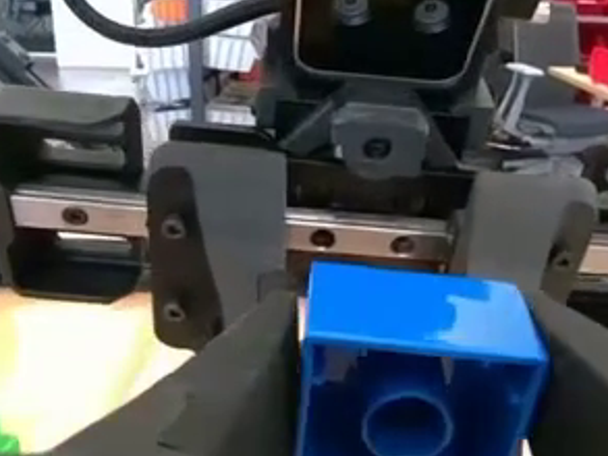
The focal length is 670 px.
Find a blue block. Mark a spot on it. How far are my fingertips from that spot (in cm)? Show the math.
Where the fingertips would meet: at (402, 317), depth ≈ 10.9 cm
Blue block: at (424, 353), depth ≈ 8.5 cm
Ahead = object depth − fingertip depth = 8.5 − 10.9 = -2.4 cm
Right of the fingertips ≈ 0.1 cm
Down from the fingertips ≈ 0.1 cm
Total distance = √(ahead² + right² + down²) = √((-2.4)² + 0.1² + 0.1²) = 2.4 cm
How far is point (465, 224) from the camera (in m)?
0.152
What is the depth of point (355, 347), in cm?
8.5
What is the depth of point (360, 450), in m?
0.094
